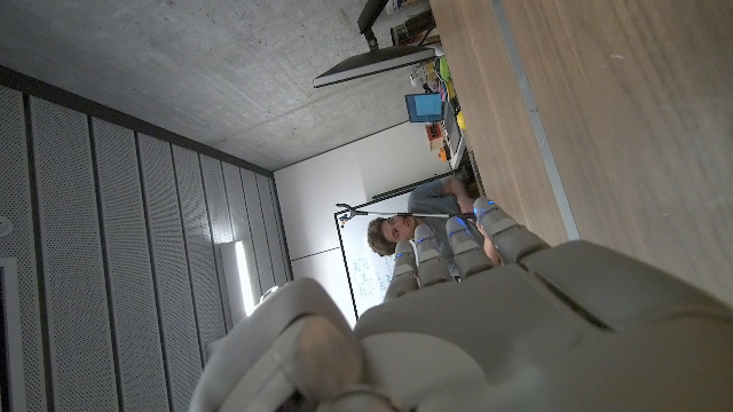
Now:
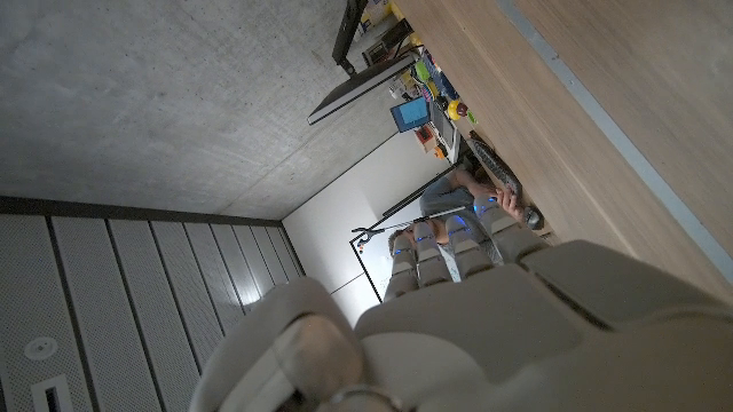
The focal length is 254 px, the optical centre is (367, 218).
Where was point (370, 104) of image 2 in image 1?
[388, 84]
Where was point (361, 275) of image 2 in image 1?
[337, 248]
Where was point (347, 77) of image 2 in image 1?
[368, 49]
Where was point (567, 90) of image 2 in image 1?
[538, 146]
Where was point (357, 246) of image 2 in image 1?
[340, 220]
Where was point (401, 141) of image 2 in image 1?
[409, 131]
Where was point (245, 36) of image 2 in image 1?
out of view
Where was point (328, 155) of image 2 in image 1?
[334, 121]
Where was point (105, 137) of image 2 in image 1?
[102, 30]
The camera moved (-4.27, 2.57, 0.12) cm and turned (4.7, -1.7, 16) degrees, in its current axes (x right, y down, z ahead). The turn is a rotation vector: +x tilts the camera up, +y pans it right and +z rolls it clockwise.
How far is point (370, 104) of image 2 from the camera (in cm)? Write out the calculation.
In image 1: (388, 84)
Lens distortion: small, but non-square pixels can throw off triangulation
Estimated depth ≈ 181.0 cm
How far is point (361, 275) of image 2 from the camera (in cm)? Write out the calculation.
In image 1: (337, 248)
Lens distortion: small
With the camera's turn undone = (337, 248) rotated by (-4.7, 1.7, -16) degrees = (357, 275)
Parallax in x = 357 − 361 = -4 px, too small to triangulate
Estimated depth ≈ 241.5 cm
